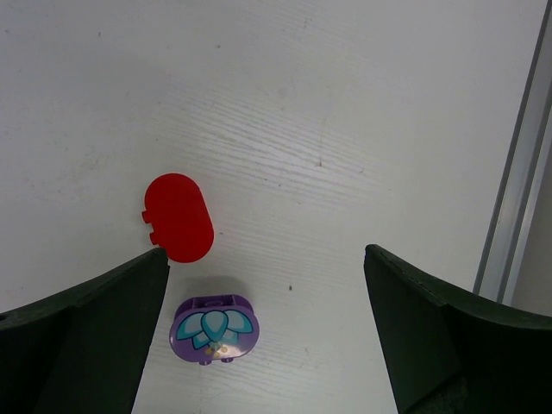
Q: Is it more than 0.22 metres from the camera to the surface at 538,179?
A: yes
Q: Could you estimate how far the surface at 51,93 is from the camera? I need it in metres. Number only.
A: 0.245
Q: Do you think the surface at 362,366 or the surface at 34,144 is closer to the camera?
A: surface at 34,144
Q: So how far away from us is the surface at 435,235 in this picture? I need it in metres. Number only.
A: 0.310
Q: Less than 0.4 metres between the lens and the surface at 221,189?
A: yes
Q: What depth does the camera see the surface at 510,185 at? I need it in metres. Number only.
A: 0.329
Q: Distance, the surface at 221,189 to the surface at 510,185? I need it in metres. Number only.
A: 0.278
